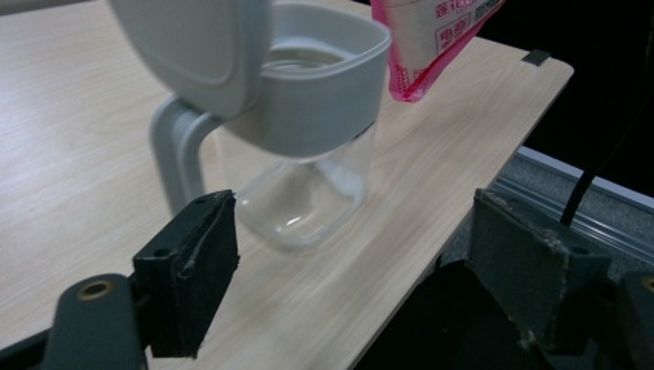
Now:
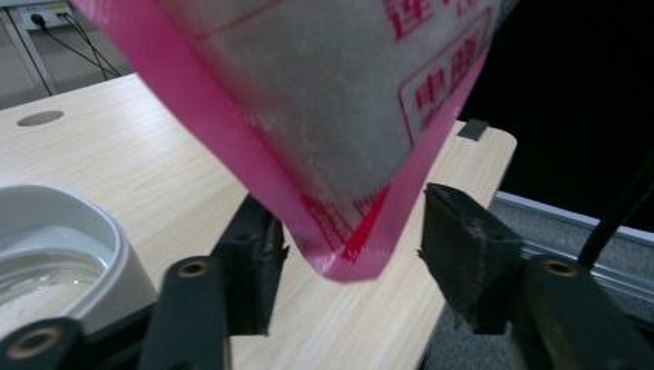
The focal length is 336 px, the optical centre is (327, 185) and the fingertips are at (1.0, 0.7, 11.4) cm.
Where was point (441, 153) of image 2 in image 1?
[506, 71]
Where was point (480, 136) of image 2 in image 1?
[542, 63]
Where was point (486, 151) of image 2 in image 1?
[545, 76]
